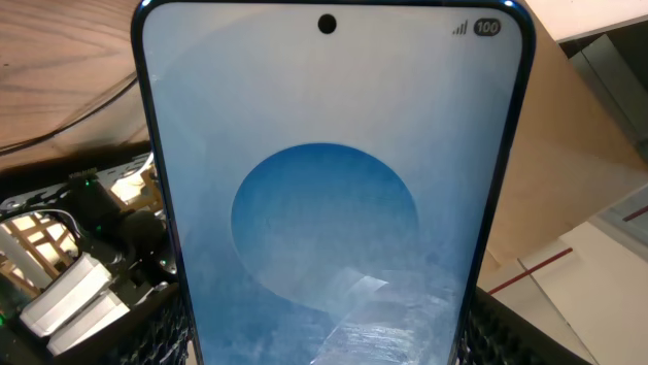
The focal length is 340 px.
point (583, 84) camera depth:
76.1 centimetres
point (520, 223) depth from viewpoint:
85.6 centimetres
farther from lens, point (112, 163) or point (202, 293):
point (112, 163)
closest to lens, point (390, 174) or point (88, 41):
point (390, 174)
